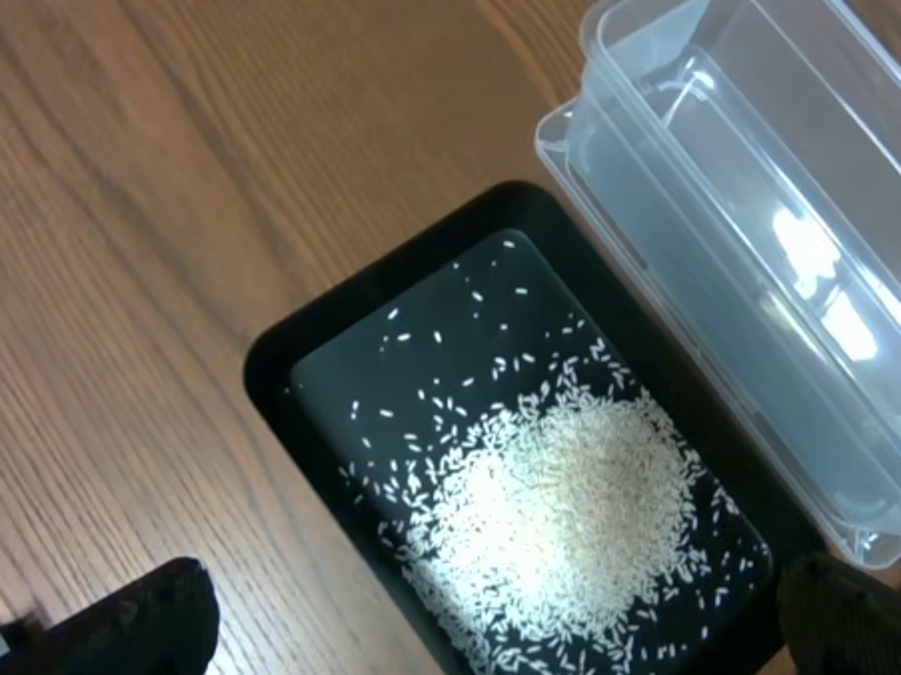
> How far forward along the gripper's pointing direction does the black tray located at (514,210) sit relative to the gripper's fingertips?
30.0 centimetres
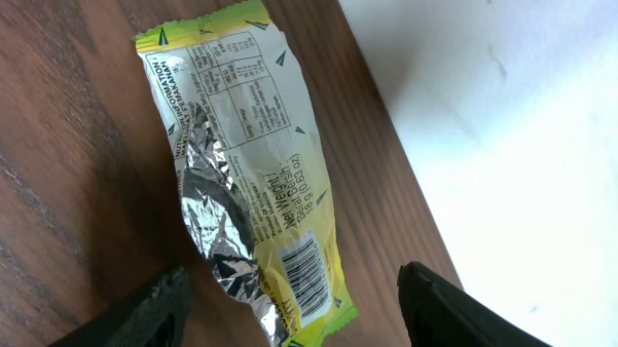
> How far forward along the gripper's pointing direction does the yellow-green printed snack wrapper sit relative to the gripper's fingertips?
2.9 centimetres
